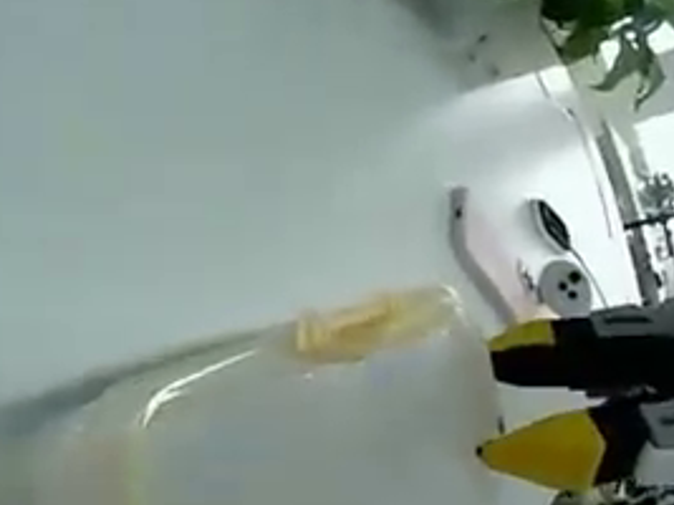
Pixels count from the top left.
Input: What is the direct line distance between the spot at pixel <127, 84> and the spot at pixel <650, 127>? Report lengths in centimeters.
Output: 540.2 centimeters.
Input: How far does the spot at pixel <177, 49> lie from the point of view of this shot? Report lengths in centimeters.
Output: 24.5 centimeters.
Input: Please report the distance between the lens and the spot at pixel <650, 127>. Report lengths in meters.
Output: 4.437 meters.
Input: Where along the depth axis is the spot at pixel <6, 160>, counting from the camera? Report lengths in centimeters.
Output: 16.0 centimeters.
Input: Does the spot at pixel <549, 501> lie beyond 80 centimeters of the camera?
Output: No.
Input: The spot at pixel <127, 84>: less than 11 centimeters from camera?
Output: No.
